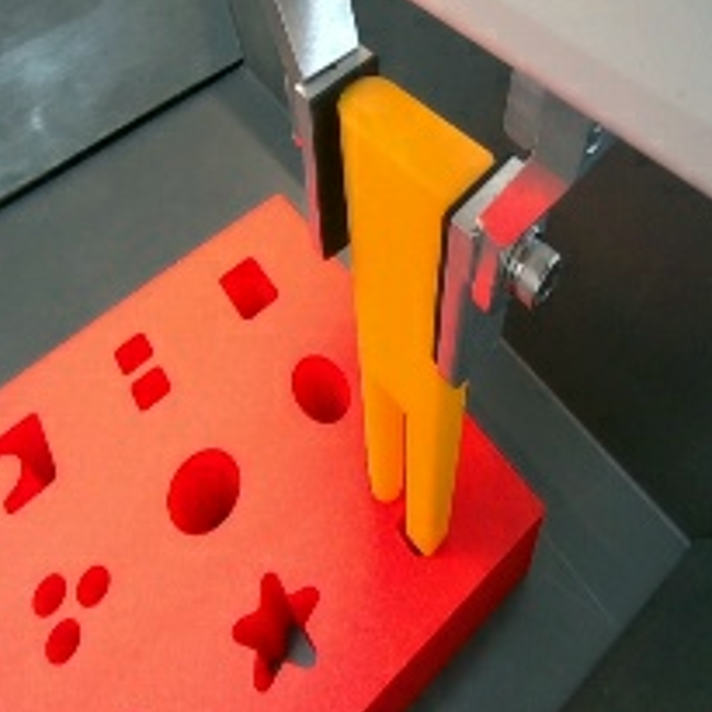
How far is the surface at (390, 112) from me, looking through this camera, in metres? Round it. In camera coordinates, the surface at (390, 112) has a depth of 0.13 metres.
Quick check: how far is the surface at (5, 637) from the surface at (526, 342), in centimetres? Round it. The 3D distance between the surface at (5, 637) and the surface at (526, 342) comes to 29 centimetres.
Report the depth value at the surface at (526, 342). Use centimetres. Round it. Along the camera's viewing axis, the surface at (526, 342) is 33 centimetres out.
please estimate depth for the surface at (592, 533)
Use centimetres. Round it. The surface at (592, 533) has a depth from the camera of 28 centimetres.
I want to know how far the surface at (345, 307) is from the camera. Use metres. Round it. In camera coordinates, the surface at (345, 307) has a depth of 0.31 metres.
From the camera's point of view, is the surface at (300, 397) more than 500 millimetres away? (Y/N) N.
